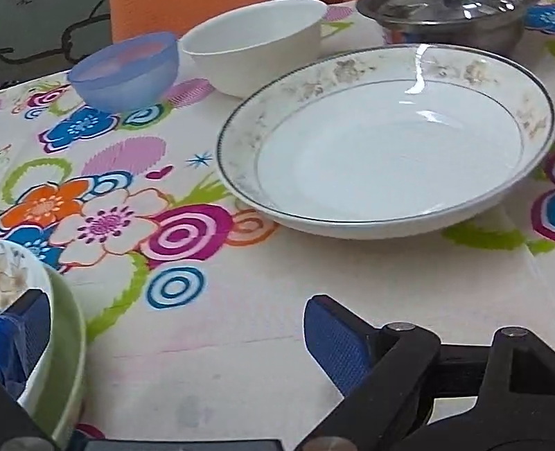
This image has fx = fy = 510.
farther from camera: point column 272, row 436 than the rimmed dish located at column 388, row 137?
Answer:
no
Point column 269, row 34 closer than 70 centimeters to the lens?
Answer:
yes
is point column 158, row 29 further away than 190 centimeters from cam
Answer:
no
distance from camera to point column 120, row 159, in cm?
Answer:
roughly 34.2 centimeters
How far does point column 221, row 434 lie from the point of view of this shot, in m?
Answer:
roughly 0.163 meters
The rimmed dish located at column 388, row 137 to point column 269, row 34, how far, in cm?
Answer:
roughly 17.5 centimeters
